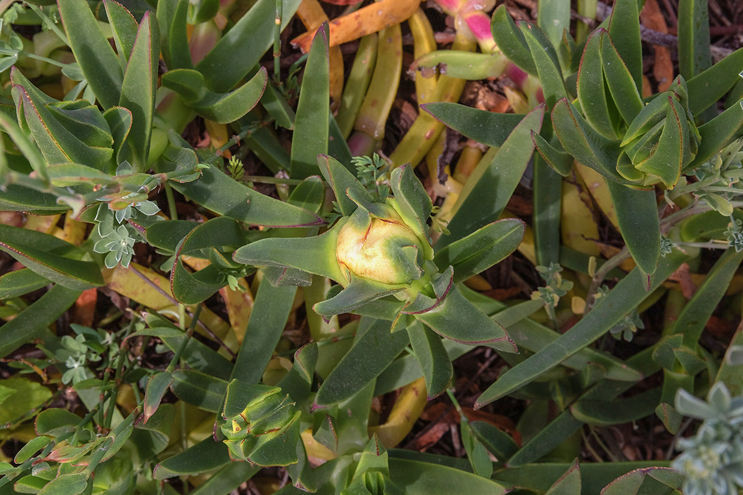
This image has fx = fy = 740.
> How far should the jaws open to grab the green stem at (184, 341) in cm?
Around 0.2 cm.
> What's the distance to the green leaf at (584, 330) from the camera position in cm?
Around 28.6 cm.
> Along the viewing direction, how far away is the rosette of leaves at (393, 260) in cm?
Around 23.2 cm.
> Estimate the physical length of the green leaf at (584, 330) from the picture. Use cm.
Around 10.1 cm.
